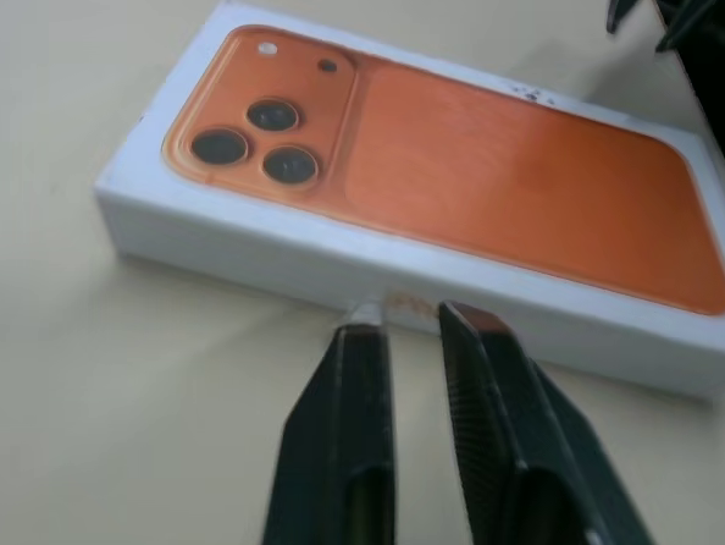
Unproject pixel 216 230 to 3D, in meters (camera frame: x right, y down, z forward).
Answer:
(-0.037, -0.011, 0.123)

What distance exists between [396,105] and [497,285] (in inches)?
2.84

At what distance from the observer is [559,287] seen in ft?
0.398

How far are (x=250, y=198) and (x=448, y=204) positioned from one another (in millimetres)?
54

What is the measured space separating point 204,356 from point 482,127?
112mm

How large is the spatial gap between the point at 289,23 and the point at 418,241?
100 mm

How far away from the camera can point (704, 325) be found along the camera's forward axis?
0.125m

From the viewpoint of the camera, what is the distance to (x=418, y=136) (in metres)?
0.150

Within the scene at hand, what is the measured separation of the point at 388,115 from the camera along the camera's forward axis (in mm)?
153

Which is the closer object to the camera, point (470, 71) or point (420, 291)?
point (420, 291)

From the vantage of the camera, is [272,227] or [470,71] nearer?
[272,227]

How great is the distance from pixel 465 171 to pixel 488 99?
4.1cm

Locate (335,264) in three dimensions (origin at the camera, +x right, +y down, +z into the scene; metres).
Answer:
(-0.007, -0.002, 0.124)

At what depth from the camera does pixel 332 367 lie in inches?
2.81

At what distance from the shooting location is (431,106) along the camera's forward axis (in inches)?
6.28

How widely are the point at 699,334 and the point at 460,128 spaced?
0.090 m

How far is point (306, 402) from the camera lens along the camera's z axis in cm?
6.9

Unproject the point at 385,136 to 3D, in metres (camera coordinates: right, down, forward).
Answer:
(0.007, -0.042, 0.148)

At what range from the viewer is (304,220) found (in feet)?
0.409

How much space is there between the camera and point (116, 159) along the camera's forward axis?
12.7 cm
